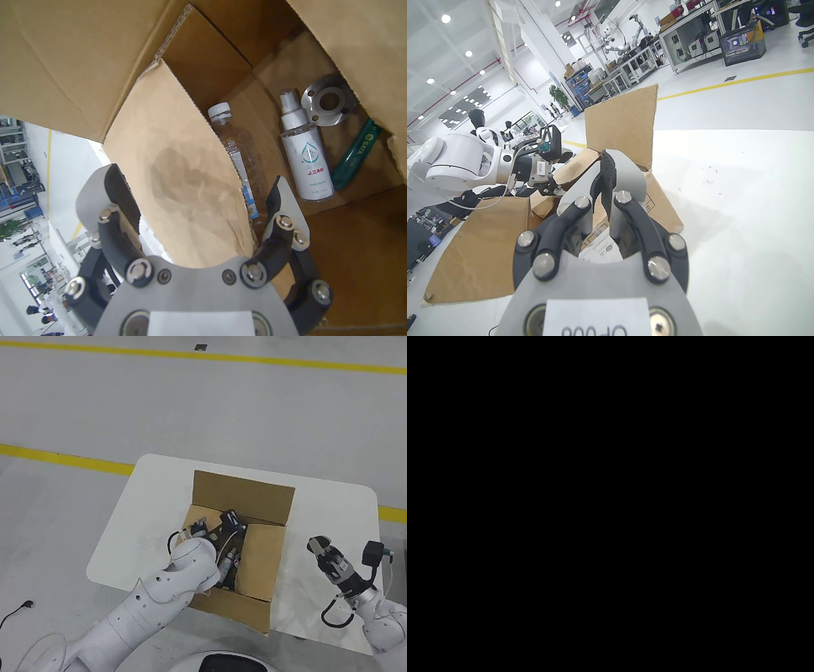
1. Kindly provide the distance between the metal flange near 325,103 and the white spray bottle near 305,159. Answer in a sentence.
From the metal flange near 325,103 to the white spray bottle near 305,159 it is 74 millimeters.
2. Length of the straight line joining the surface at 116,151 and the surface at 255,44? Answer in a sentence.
From the surface at 116,151 to the surface at 255,44 it is 191 millimeters.
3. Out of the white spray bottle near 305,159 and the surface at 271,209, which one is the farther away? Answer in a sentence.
For the white spray bottle near 305,159 versus the surface at 271,209, the deeper object is the white spray bottle near 305,159.
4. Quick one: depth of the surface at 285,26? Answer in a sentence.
From the lens, the surface at 285,26 is about 158 millimeters away.
